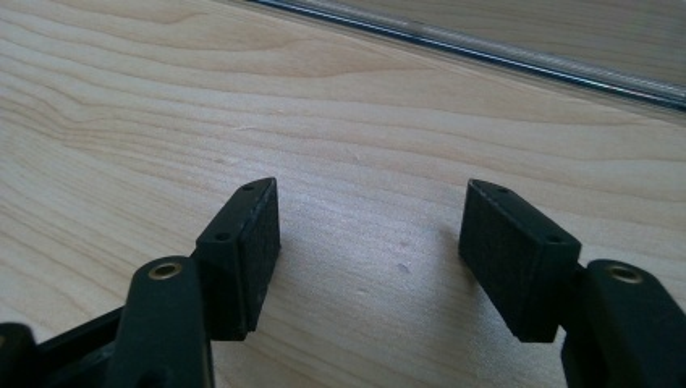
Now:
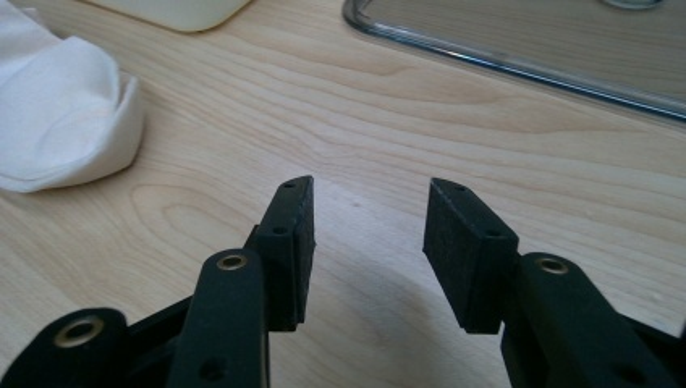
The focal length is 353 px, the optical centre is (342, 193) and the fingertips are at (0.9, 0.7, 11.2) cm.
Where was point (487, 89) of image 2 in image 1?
[281, 33]
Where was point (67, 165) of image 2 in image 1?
out of view
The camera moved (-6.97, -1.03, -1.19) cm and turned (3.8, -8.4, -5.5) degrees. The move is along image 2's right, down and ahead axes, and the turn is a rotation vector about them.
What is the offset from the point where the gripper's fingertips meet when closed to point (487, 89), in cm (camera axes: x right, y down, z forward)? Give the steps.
Match in image 1: (281, 33)
Lens distortion: small
Without the rotation = (281, 33) rotated by (-3.8, 8.4, 5.5) degrees = (348, 60)
Shift in x = 348 - 487 = -139 px
Pixels from centre = 348 - 342 = 6 px
Depth = (focal length * move right - pixels from centre * move ahead) / shift = (353 * (-6.97) - 6 * (-1.19)) / (-139) = (-2460.41 - (-7.14)) / (-139) = -2453.27 / (-139) = 17.6 cm
Right of the camera = (x - centre x) * depth / focal length = (487 - 342) * 17.6 / 353 = 7.2 cm
Down from the camera = (y - centre y) * depth / focal length = (89 - 193) * 17.6 / 353 = -5.2 cm
From the fingertips = (right, down, depth) - fingertips = (7.2, -5.2, 17.6) - (0.9, 0.7, 11.2) = (6.3, -5.9, 6.4) cm
Is that point where the fingertips would close? no
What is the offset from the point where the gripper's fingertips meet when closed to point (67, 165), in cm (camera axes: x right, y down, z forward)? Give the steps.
Match in image 1: out of view, so can't triangulate
Estimated depth: about 15.1 cm
Right of the camera = (x - centre x) * depth / focal length = (67 - 342) * 15.1 / 353 = -11.8 cm
Down from the camera = (y - centre y) * depth / focal length = (165 - 193) * 15.1 / 353 = -1.2 cm
From the fingertips = (right, down, depth) - fingertips = (-11.8, -1.2, 15.1) - (0.9, 0.7, 11.2) = (-12.7, -1.9, 3.9) cm
Is that point where the fingertips would close? no
